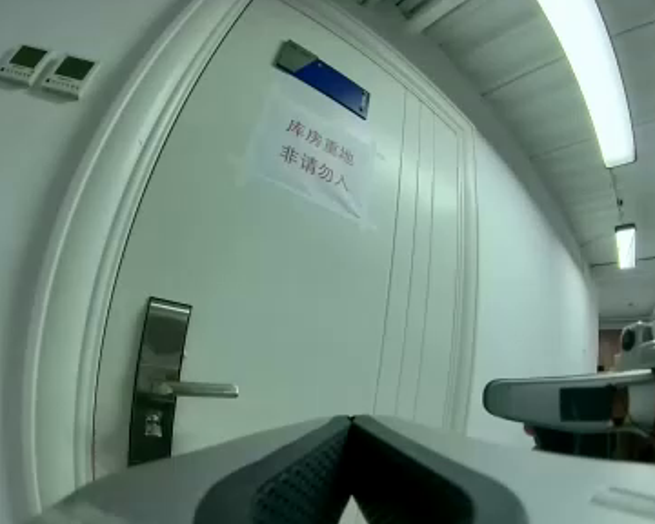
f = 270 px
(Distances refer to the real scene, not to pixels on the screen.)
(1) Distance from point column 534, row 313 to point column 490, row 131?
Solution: The distance is about 0.973 metres.
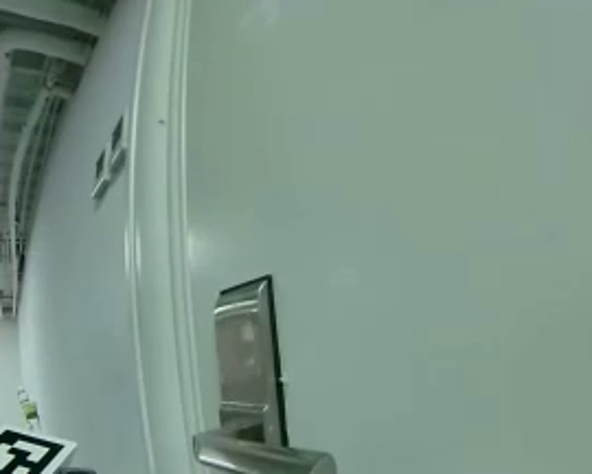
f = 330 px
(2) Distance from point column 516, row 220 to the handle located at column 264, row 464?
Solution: The distance is about 0.181 metres.
